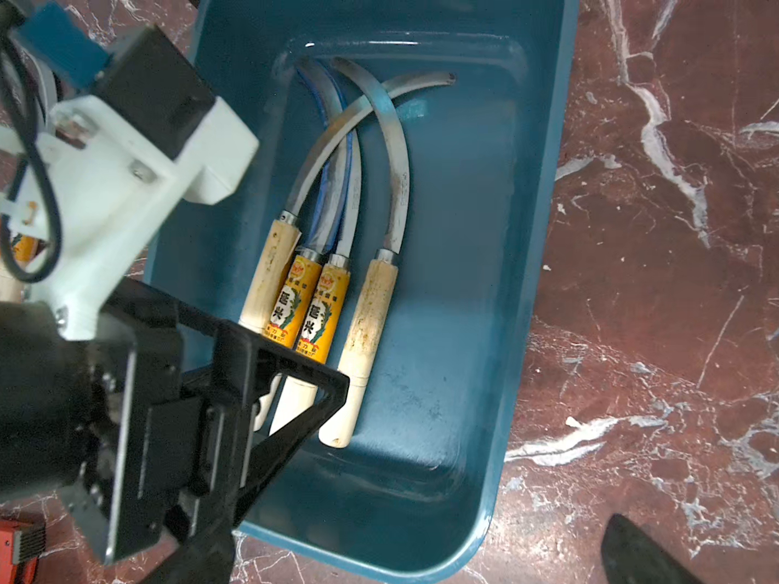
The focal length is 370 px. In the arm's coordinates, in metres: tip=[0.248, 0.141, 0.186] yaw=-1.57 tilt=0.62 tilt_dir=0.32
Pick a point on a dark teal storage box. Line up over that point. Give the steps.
Dark teal storage box: pixel (444, 297)
Spot straight below the gripper: (469, 434)
Gap right in the picture ≈ -0.017 m
Gap up in the picture ≈ 0.090 m
Picture right, in the arm's axes = (cos(yaw), sin(yaw)) = (cos(-1.57), sin(-1.57)) = (0.001, -1.000)
Picture up, in the arm's axes = (-sin(yaw), cos(yaw)) = (1.000, 0.001)
Move = gap right * picture right + gap up * picture up = -0.017 * (0.001, -1.000) + 0.090 * (1.000, 0.001) = (0.090, 0.017) m
Goal = tip + move = (0.248, 0.141) + (0.090, 0.017) = (0.338, 0.158) m
Length of the move = sqrt(0.090^2 + 0.017^2) = 0.092 m
Lined up to begin with (within 0.02 m)? 0.092 >= 0.02, so no
